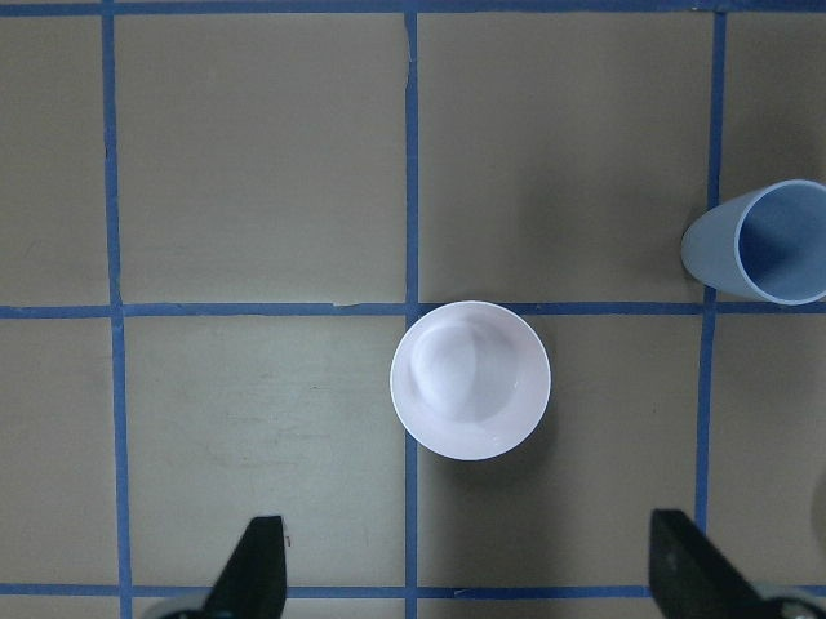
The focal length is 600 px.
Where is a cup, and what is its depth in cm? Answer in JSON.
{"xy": [755, 248], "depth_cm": 46.5}
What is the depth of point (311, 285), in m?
0.487
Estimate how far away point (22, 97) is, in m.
0.478
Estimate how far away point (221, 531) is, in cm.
50.2
